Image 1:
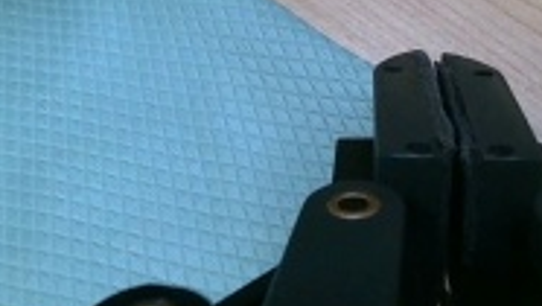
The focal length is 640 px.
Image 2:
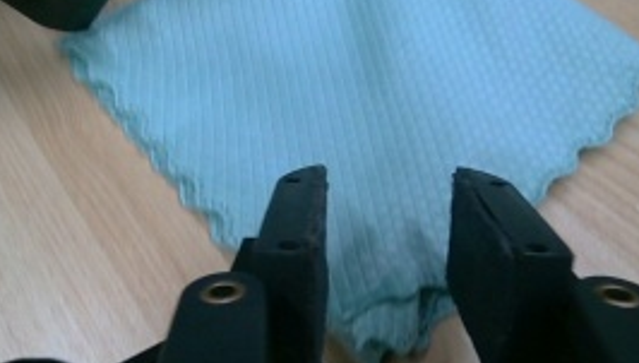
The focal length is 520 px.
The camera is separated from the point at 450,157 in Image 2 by 5.1 inches.
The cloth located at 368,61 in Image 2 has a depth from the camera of 5.9 inches.
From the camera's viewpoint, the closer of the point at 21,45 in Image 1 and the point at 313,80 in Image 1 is the point at 313,80 in Image 1.
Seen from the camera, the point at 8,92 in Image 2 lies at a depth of 6.0 inches.
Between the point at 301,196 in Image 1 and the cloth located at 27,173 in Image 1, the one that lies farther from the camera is the cloth located at 27,173 in Image 1.
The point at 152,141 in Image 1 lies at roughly 5.0 inches from the camera.
